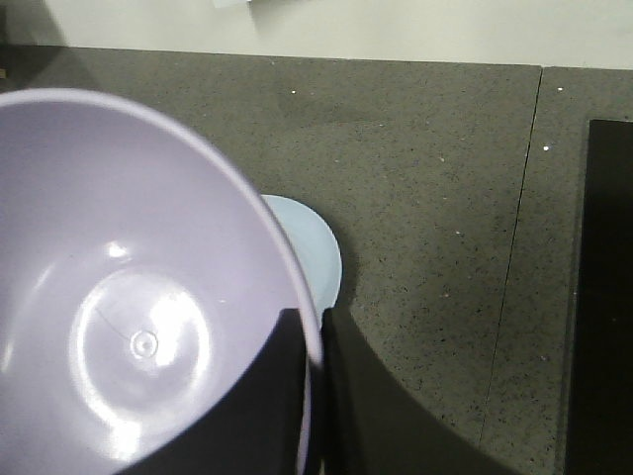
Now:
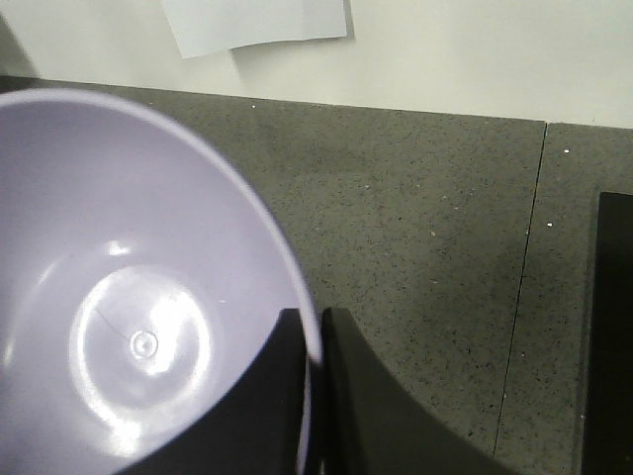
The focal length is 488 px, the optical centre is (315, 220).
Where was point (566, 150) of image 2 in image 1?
[559, 88]
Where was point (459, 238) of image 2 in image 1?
[465, 163]
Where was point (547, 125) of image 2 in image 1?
[543, 68]
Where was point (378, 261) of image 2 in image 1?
[393, 184]
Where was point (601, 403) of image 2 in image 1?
[591, 281]
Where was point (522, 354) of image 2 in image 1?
[522, 249]
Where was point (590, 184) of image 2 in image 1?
[582, 114]
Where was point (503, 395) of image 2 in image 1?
[506, 281]
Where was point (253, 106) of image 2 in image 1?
[273, 63]
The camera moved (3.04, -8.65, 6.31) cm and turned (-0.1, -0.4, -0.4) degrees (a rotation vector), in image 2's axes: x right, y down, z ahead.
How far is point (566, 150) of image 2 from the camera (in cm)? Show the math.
Match in image 1: (559, 88)
Lens distortion: small
With the camera's turn undone = (559, 88) rotated by (0.1, 0.4, 0.4) degrees = (564, 88)
Disparity in y = 88 − 150 = -62 px
Pixels from centre = 88 − 220 = -132 px
Depth = (focal length × move down − pixels from centre × move ahead) ÷ disparity = (488 × (-8.65) − (-132) × 6.31) ÷ (-62) = (-4221.2 − (-832.92)) ÷ (-62) = -3388.28 ÷ (-62) = 54.6 cm
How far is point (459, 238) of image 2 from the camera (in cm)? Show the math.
Match in image 1: (465, 163)
Lens distortion: small
With the camera's turn undone = (465, 163) rotated by (0.1, 0.4, 0.4) degrees = (469, 163)
Disparity in y = 163 − 238 = -75 px
Pixels from centre = 163 − 220 = -57 px
Depth = (focal length × move down − pixels from centre × move ahead) ÷ disparity = (488 × (-8.65) − (-57) × 6.31) ÷ (-75) = (-4221.2 − (-359.67)) ÷ (-75) = -3861.53 ÷ (-75) = 51.5 cm
